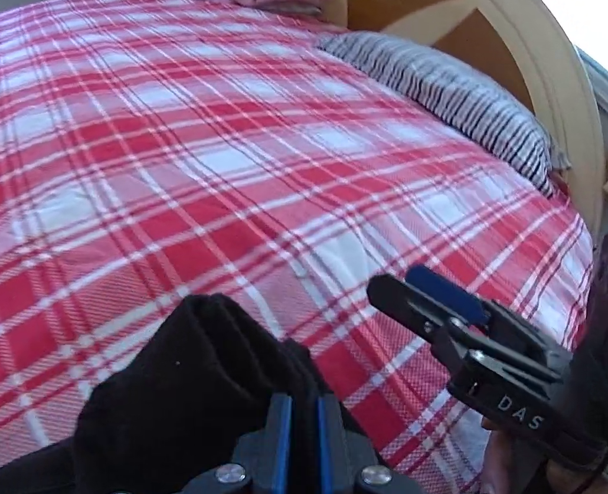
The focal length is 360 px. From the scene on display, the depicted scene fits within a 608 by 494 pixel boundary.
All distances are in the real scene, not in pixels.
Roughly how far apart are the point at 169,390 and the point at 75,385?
94 mm

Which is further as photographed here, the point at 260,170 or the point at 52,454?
the point at 260,170

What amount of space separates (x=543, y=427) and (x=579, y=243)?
19.48 inches

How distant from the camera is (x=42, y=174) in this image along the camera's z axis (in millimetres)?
269

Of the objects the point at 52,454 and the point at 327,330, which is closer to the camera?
the point at 52,454

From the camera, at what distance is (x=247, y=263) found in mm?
263

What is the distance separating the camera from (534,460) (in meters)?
0.14

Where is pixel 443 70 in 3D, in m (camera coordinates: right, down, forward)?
(0.315, -0.425, 0.730)

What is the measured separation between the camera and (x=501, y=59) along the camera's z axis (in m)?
0.84

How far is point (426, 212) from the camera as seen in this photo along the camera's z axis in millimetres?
368

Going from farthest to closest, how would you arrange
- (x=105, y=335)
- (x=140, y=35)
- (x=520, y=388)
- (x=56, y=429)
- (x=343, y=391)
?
(x=140, y=35) → (x=343, y=391) → (x=105, y=335) → (x=56, y=429) → (x=520, y=388)

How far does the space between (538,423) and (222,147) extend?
0.36m

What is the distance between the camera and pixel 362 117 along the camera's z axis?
0.56 meters

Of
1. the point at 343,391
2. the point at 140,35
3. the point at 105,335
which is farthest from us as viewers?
the point at 140,35

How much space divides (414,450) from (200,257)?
7.93 inches

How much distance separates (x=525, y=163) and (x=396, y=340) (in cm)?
57.0

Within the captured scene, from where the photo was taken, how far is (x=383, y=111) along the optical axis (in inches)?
24.40

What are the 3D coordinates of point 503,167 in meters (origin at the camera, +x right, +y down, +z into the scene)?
(0.348, -0.154, 0.563)

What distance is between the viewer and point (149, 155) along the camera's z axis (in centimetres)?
32.8

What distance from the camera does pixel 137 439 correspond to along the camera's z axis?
0.381 ft

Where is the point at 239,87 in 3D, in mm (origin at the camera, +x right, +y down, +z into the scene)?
(-95, -245, 504)

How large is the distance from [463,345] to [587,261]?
47.5 centimetres

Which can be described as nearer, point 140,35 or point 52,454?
point 52,454
